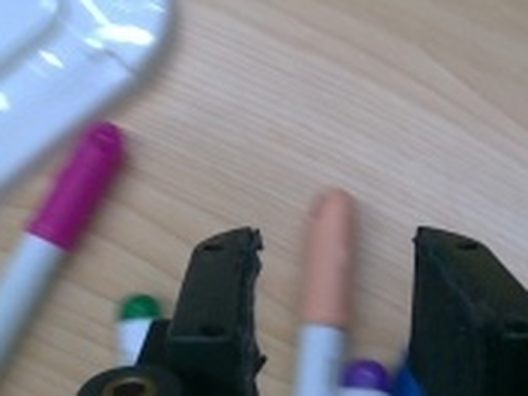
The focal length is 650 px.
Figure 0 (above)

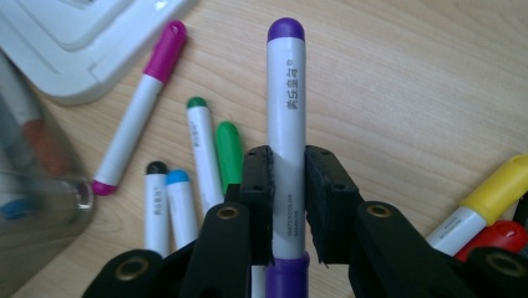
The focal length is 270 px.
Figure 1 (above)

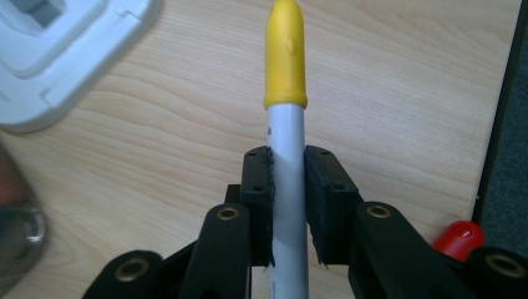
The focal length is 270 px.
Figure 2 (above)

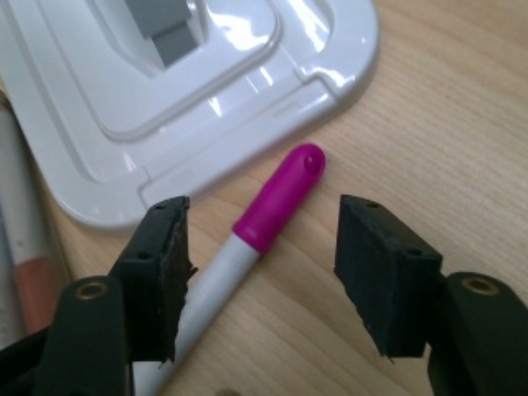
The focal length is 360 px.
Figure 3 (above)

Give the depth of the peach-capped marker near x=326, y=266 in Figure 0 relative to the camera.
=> Roughly 8.2 in.
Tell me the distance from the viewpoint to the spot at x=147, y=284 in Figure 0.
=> Roughly 8.8 in.
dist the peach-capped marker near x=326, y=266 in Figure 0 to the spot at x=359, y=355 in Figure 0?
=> Roughly 1.3 in.
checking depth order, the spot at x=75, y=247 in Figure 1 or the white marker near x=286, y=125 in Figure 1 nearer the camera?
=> The white marker near x=286, y=125 in Figure 1.
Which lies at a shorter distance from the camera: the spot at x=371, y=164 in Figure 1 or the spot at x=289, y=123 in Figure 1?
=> The spot at x=289, y=123 in Figure 1.
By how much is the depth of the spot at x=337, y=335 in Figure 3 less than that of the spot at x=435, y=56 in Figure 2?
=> 1.5 in.
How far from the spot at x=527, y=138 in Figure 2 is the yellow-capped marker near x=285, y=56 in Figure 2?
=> Roughly 39.3 in.
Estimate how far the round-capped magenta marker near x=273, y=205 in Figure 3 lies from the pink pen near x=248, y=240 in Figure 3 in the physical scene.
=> Roughly 0.6 in.
